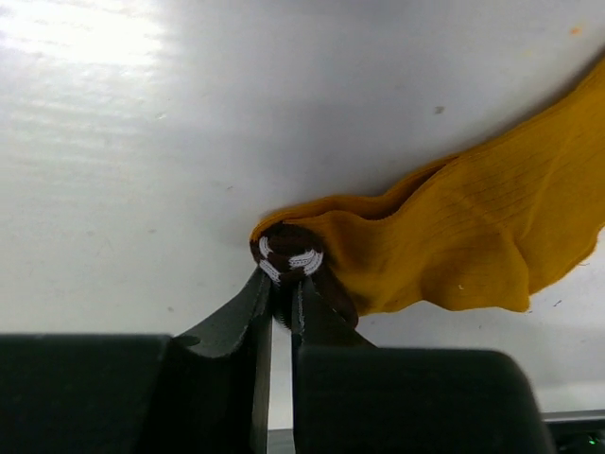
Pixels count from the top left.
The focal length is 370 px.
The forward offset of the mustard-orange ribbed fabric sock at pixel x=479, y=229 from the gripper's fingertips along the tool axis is 2.0cm.
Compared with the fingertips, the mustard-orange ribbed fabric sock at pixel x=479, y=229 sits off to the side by 8.2cm right.
